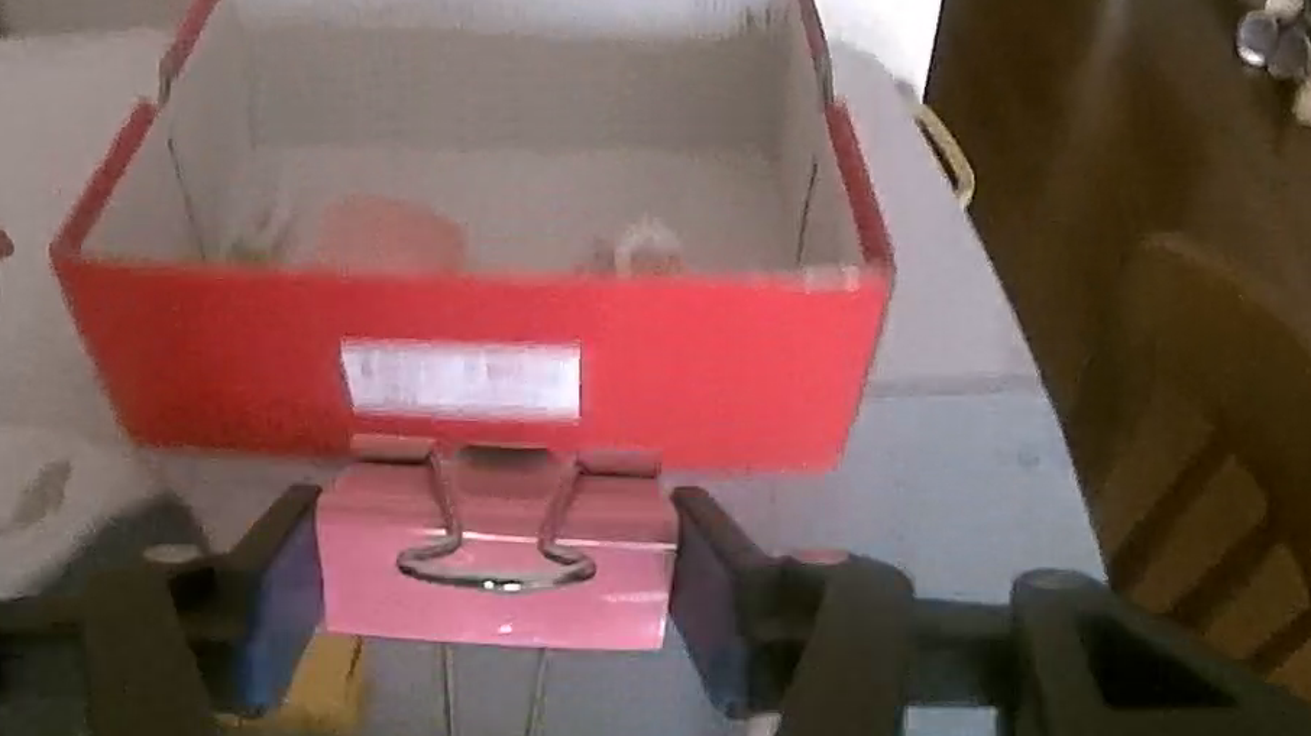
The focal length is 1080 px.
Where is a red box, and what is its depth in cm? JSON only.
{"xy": [466, 343], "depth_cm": 35.0}
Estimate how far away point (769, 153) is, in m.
0.535
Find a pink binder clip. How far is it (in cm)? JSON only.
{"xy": [495, 571], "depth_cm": 12.7}
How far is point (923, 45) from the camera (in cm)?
136.6
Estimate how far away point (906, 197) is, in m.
0.513
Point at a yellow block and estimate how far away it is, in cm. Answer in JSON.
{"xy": [330, 694], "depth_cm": 30.6}
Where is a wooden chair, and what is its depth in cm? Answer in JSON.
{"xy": [1290, 502], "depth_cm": 38.1}
